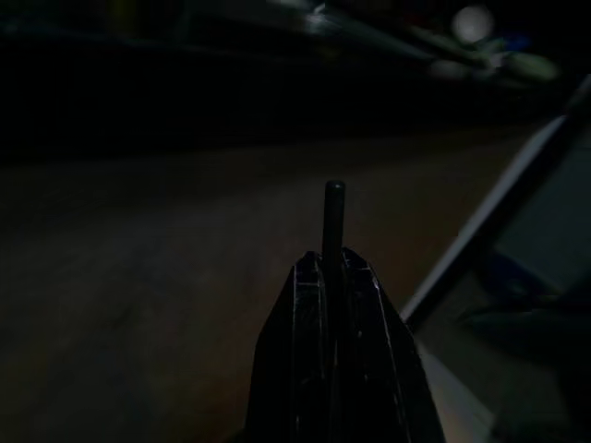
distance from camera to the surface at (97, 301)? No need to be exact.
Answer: ~26 cm
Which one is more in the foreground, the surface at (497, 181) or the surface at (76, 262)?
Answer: the surface at (76, 262)
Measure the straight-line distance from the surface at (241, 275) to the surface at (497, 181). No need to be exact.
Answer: ~66 cm
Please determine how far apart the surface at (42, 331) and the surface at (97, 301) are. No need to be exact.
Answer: ~4 cm
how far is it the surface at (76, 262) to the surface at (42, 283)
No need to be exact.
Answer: ~2 cm
